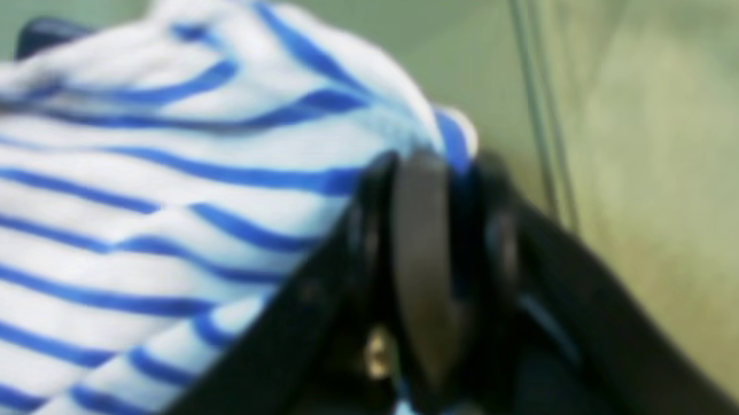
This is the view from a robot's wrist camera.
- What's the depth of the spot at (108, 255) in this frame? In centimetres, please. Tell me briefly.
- The spot at (108, 255) sits 20.2 cm from the camera.
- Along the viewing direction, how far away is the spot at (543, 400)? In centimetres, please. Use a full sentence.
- The camera's distance to the spot at (543, 400) comes out to 8.5 cm.
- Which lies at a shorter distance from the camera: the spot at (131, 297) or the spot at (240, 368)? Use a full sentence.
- Between the spot at (131, 297) and the spot at (240, 368), the one closer to the camera is the spot at (240, 368).
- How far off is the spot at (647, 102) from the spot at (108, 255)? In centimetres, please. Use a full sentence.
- Measured point to point, the spot at (108, 255) and the spot at (647, 102) are 18.5 cm apart.
